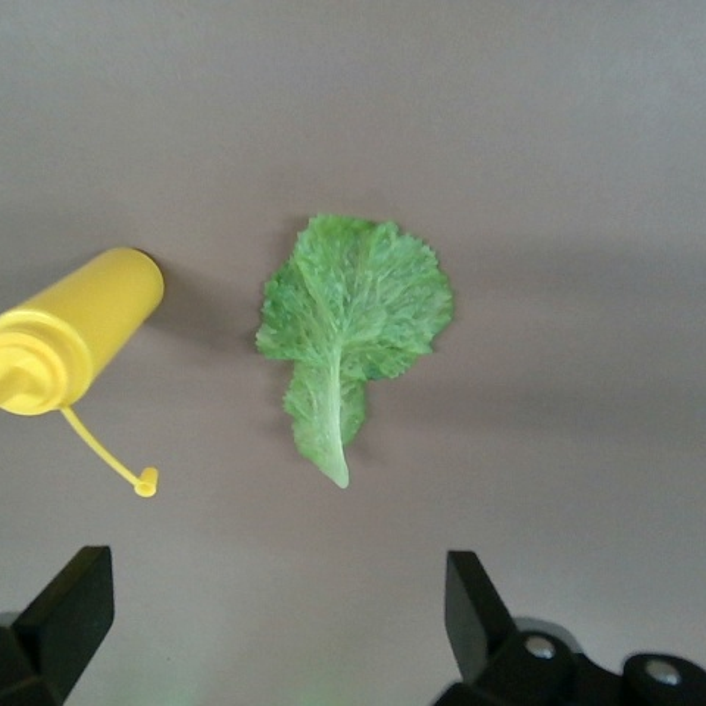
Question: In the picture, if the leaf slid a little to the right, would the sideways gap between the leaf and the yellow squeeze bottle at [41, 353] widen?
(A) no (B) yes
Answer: (B) yes

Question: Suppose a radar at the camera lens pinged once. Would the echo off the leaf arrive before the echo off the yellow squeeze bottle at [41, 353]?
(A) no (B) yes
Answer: (A) no

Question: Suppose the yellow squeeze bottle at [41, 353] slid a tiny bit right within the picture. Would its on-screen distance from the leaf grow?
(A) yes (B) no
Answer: (B) no

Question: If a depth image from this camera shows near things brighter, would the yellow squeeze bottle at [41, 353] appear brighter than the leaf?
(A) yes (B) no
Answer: (A) yes

